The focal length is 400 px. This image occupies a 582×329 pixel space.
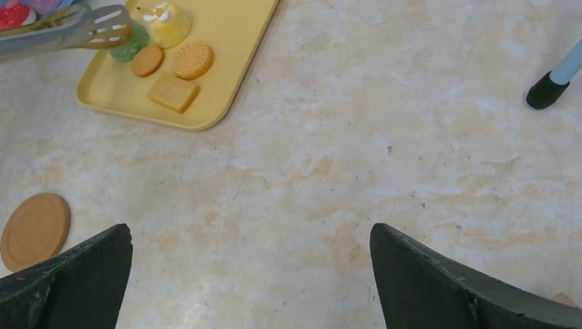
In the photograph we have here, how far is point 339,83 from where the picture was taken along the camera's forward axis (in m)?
0.391

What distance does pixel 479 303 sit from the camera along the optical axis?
0.081m

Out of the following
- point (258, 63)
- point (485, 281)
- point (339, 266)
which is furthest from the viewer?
point (258, 63)

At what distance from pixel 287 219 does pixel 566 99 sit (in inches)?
9.32

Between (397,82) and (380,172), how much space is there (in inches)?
3.53

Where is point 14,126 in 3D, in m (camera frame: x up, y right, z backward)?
(0.051, -0.367, -0.507)

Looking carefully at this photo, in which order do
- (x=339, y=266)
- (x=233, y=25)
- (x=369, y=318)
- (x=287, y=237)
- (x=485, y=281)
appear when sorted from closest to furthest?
(x=485, y=281) < (x=369, y=318) < (x=339, y=266) < (x=287, y=237) < (x=233, y=25)

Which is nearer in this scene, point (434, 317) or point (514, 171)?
point (434, 317)

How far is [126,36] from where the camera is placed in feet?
1.496

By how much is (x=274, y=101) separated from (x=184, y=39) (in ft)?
0.517

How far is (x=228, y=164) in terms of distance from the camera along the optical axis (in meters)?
0.386

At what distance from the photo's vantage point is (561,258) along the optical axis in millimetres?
280

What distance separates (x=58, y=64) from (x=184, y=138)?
0.264m

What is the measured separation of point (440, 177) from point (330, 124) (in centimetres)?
10.6

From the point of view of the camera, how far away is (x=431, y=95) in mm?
358

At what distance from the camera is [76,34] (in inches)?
15.40

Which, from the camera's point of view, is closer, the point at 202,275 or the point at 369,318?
the point at 369,318

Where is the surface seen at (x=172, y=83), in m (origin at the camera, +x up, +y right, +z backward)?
(0.089, -0.131, -0.438)

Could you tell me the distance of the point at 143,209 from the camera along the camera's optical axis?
39.2 cm

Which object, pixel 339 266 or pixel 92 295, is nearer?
pixel 92 295

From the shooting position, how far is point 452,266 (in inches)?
4.02

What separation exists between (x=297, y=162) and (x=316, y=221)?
5.9 centimetres

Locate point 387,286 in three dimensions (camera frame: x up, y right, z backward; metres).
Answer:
(-0.039, 0.031, -0.131)
